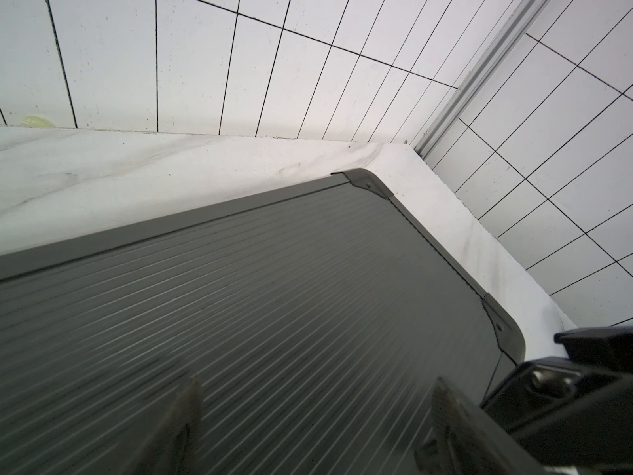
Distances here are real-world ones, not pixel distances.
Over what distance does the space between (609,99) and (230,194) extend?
2.013 feet

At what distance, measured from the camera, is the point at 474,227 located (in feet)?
1.690

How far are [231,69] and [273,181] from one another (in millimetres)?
133

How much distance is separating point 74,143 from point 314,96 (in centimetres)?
30.6

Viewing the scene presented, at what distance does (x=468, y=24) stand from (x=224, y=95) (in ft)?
1.458

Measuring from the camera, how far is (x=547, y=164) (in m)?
0.517

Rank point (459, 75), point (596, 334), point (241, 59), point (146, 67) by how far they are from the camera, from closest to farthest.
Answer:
point (596, 334)
point (146, 67)
point (241, 59)
point (459, 75)

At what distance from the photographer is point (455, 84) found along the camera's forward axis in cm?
57.7

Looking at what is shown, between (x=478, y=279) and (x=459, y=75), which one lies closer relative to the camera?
(x=478, y=279)

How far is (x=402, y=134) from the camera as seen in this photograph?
604mm

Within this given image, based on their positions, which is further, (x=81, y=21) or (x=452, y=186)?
(x=452, y=186)

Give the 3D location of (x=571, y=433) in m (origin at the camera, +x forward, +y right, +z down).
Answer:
(0.094, 0.087, 0.063)

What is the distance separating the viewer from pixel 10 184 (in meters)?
0.202

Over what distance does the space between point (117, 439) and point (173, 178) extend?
21.3 cm

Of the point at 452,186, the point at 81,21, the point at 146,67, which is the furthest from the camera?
the point at 452,186

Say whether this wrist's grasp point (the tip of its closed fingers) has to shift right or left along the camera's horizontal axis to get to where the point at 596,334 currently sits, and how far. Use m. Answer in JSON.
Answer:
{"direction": "right", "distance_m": 0.142}

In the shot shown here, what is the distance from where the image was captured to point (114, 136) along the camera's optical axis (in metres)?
0.274

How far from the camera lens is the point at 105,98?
265 mm

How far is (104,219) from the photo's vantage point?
218 millimetres

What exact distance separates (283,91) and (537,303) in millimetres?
508

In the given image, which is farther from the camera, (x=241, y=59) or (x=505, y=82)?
(x=505, y=82)

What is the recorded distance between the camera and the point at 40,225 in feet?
0.635

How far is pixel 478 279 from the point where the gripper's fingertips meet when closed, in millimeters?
404

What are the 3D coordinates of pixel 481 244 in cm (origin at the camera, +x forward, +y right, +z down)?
(48.8, 29.2, 1.1)

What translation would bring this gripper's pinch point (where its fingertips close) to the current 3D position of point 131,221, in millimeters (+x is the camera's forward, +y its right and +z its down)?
(133, -160, -63)

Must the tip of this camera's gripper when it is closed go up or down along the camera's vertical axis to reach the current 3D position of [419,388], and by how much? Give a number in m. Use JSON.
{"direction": "down", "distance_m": 0.080}

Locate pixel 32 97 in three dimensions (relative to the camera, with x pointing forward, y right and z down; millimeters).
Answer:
(234, -263, -121)
